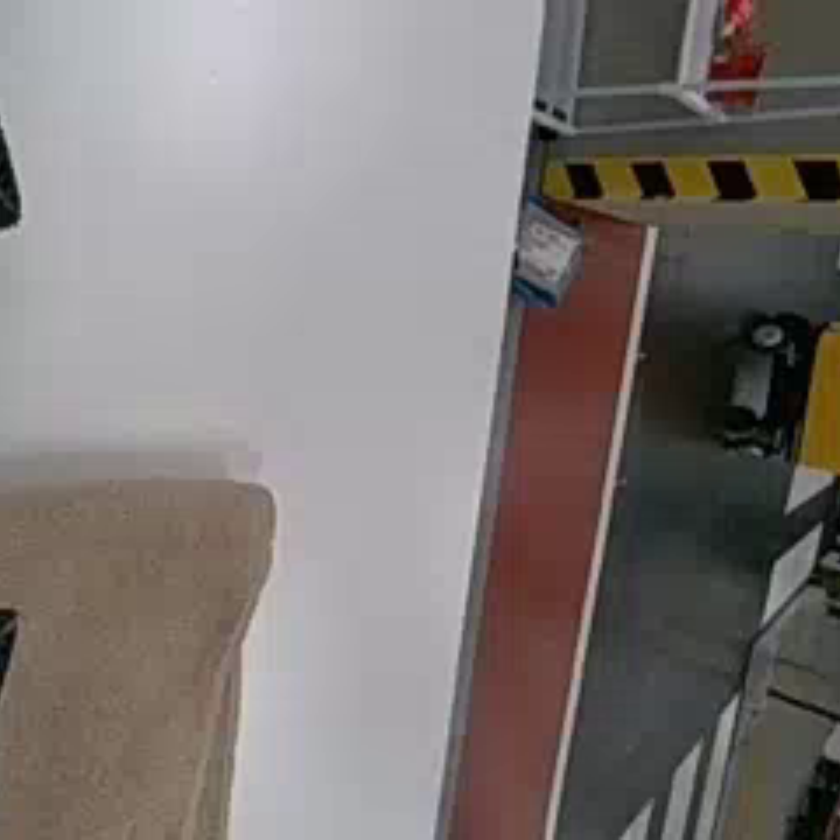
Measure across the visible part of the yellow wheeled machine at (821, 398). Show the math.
Real span ≈ 70.0 cm
Edge pixels: (808, 462), (836, 325)
Span in the image = √((836 − 808)² + (462 − 325)²) = 140 px
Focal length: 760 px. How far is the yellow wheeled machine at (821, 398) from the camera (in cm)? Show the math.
Depth = focal length × real span ÷ span in the image = 760 × 70.0 ÷ 140 = 380.0 cm
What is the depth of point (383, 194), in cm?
43.0
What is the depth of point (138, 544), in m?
0.336
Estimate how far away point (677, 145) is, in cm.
187.2
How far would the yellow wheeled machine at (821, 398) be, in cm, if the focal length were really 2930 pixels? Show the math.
Depth = focal length × real span ÷ span in the image = 2930 × 70.0 ÷ 140 = 1465.0 cm
